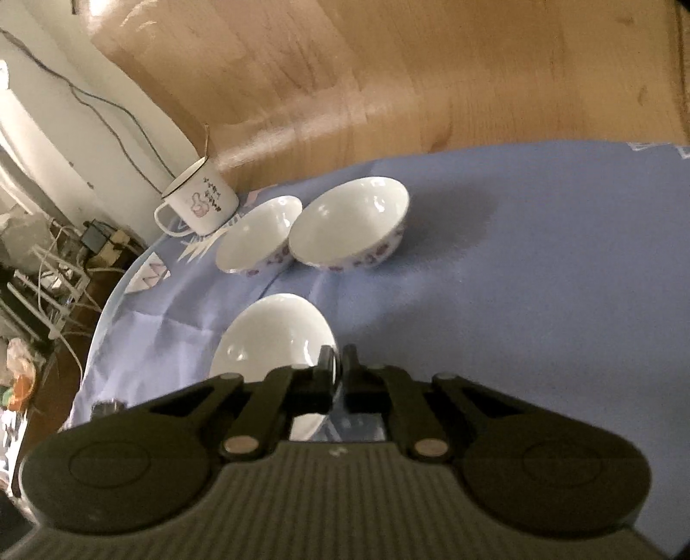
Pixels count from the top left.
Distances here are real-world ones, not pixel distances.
Input: Please determine how far apart point (559,204) and point (434,136) are.
Output: 184 mm
Input: distance camera point (260,157)
Output: 474 mm
Input: How far into the scene is point (303,144), counting from the camera?
Output: 422 mm
